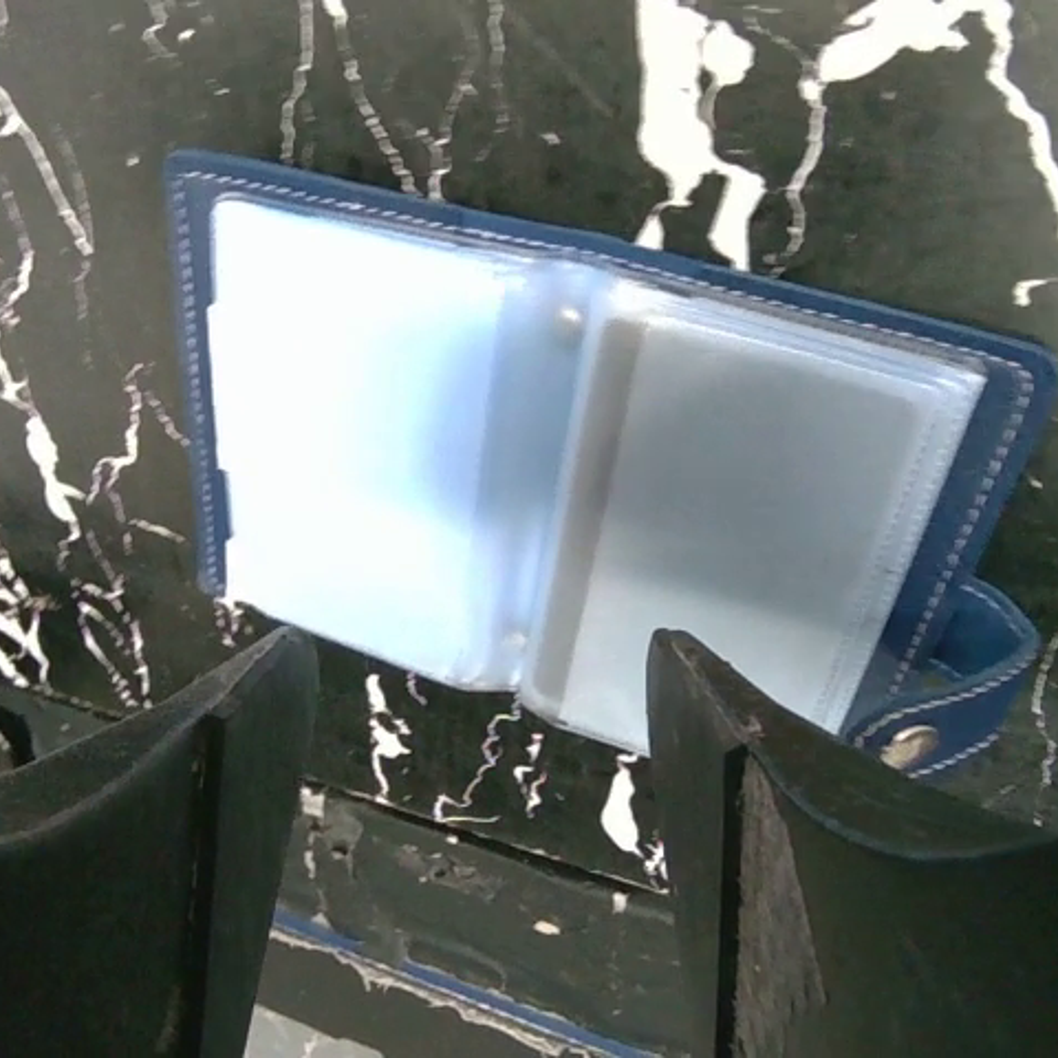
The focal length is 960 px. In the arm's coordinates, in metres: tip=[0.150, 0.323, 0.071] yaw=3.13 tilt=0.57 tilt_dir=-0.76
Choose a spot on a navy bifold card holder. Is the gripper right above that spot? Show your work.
Navy bifold card holder: at (565, 439)
Spot straight below the gripper: (570, 540)
Gap right in the image ≈ -0.001 m
Gap up in the image ≈ 0.021 m
Image right, in the arm's axes = (cos(yaw), sin(yaw)) = (cos(3.13), sin(3.13)) = (-1.000, 0.012)
Image up, in the arm's axes = (-sin(yaw), cos(yaw)) = (-0.012, -1.000)
Move = gap right × image right + gap up × image up = -0.001 × (-1.000, 0.012) + 0.021 × (-0.012, -1.000) = (0.001, -0.021) m
Target = tip + move = (0.150, 0.323) + (0.001, -0.021) = (0.151, 0.302) m
Distance to move = √(0.001² + (-0.021)²) = 0.021 m
Lined up (within 0.02 m)? 0.021 ≥ 0.02, so no
